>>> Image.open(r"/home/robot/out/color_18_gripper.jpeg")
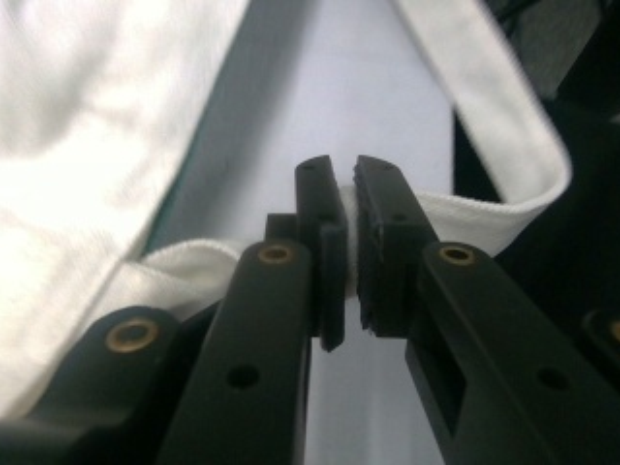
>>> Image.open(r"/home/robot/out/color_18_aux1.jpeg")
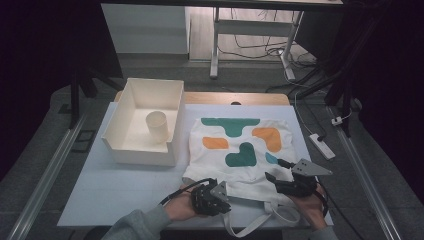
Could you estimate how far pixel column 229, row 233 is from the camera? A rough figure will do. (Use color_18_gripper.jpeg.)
13 cm

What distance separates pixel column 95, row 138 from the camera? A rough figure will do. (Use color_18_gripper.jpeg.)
11 cm

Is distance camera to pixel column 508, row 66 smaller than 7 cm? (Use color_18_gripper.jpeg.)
No

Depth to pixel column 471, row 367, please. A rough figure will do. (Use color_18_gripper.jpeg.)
6 cm

